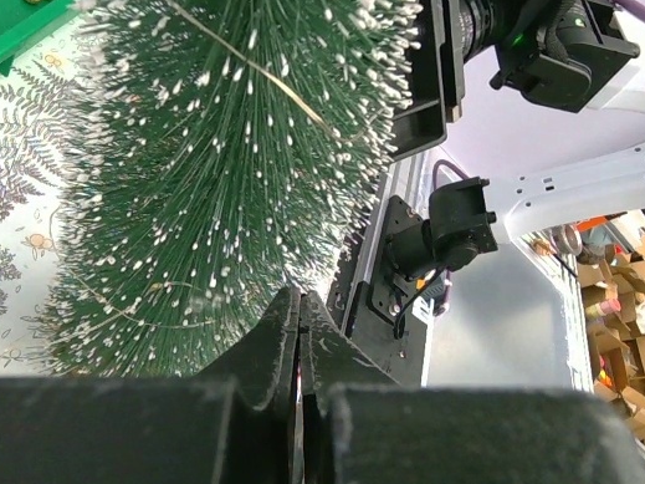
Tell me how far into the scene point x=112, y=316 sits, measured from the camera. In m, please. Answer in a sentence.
From the lens, point x=112, y=316 is about 0.185m away.
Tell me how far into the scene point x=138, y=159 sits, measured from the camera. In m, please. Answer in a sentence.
From the lens, point x=138, y=159 is about 0.146m away.
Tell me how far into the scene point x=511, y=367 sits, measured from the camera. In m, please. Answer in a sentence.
From the lens, point x=511, y=367 is about 0.753m away.
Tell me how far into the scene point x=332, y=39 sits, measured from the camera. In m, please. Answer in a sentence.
From the lens, point x=332, y=39 is about 0.121m away.
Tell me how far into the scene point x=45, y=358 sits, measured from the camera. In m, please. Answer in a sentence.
From the lens, point x=45, y=358 is about 0.333m away.
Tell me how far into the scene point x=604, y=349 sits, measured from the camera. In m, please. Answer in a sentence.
From the lens, point x=604, y=349 is about 2.924m away.
